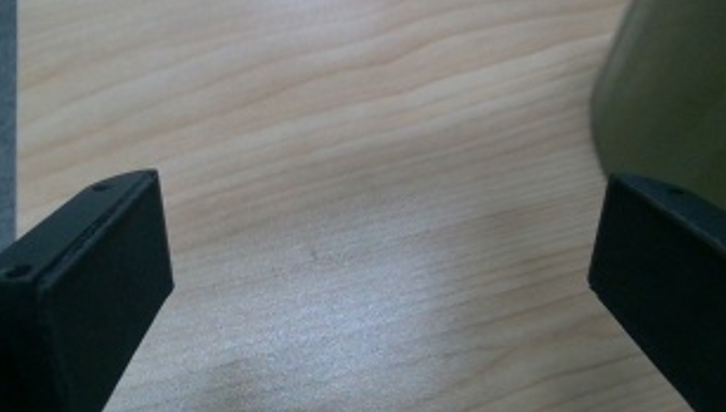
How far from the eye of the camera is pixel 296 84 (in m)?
0.179

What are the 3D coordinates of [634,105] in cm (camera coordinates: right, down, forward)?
(7.7, -2.9, 14.7)

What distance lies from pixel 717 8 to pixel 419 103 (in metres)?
0.086

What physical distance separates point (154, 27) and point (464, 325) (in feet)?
0.507

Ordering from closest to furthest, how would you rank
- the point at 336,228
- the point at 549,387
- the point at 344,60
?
1. the point at 549,387
2. the point at 336,228
3. the point at 344,60

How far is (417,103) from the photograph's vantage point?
177 mm

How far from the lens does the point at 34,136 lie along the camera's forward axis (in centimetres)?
16.1

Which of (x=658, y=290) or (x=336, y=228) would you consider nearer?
(x=658, y=290)

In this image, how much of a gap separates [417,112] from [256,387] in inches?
3.99

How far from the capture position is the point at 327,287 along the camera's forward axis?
5.44 inches

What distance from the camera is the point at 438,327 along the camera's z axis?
134mm

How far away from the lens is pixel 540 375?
12.9 centimetres

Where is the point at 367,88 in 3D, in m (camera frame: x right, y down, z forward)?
(0.002, -0.041, 0.180)

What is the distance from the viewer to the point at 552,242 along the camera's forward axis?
15.0 centimetres

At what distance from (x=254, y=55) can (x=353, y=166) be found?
61 millimetres

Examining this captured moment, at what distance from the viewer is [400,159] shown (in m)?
0.163

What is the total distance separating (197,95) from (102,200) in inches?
3.94

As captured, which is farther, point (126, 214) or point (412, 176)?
point (412, 176)

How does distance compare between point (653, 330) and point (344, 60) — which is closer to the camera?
point (653, 330)

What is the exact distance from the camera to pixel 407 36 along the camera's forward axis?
196 mm

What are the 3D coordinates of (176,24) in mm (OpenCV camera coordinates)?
(-71, -68, 193)

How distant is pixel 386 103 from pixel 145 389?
0.114 meters

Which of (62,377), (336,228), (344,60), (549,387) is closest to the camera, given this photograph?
(62,377)
